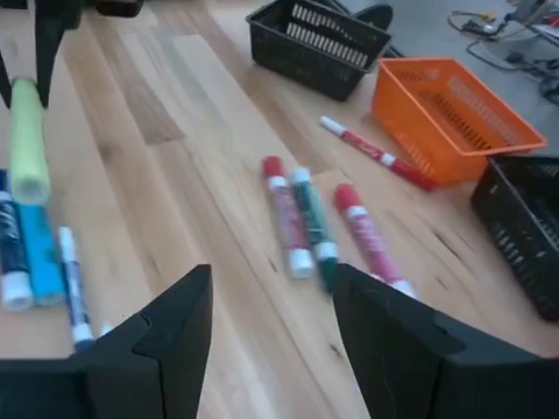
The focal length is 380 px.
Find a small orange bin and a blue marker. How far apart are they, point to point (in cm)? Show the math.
Small orange bin: at (453, 121), depth ≈ 44.5 cm
Blue marker: at (47, 284), depth ≈ 24.2 cm
Gap across the image ≈ 40.9 cm
Depth gap = 44.5 - 24.2 = 20.3 cm
Straight-line distance = √(gap across the image² + depth gap²) = √(40.9² + 20.3²) = 45.7 cm
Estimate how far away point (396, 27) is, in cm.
266.8
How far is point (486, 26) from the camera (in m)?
2.829
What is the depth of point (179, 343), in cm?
6.8
